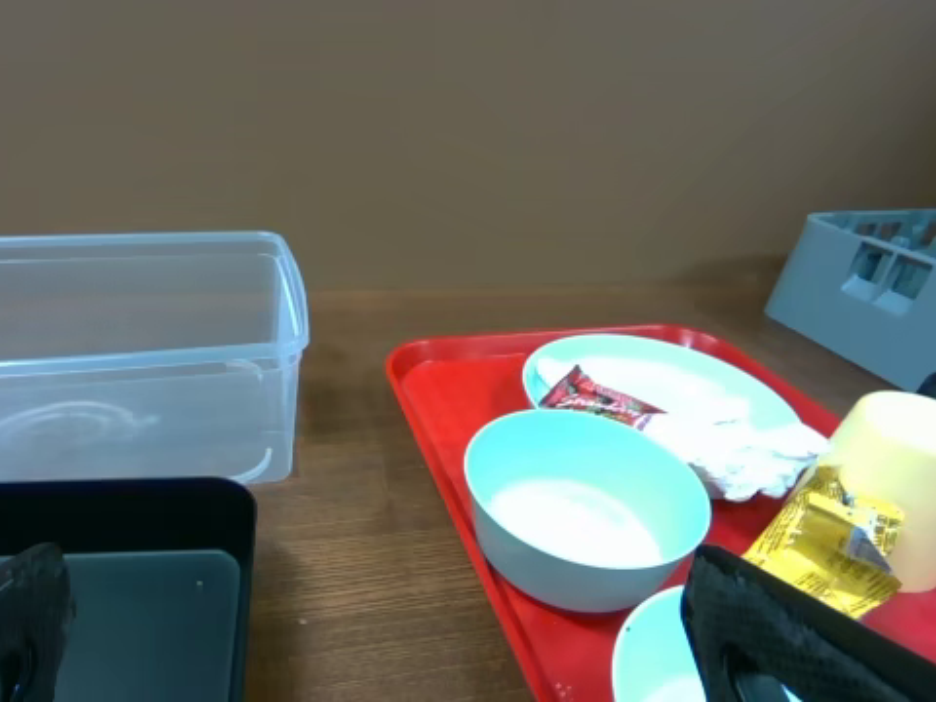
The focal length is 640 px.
> Would the yellow wrapper be right of centre in a horizontally flipped copy of this image?
no
> Would a gripper entering from the left border of the photo reach the yellow wrapper sooner than one entering from the right border?
no
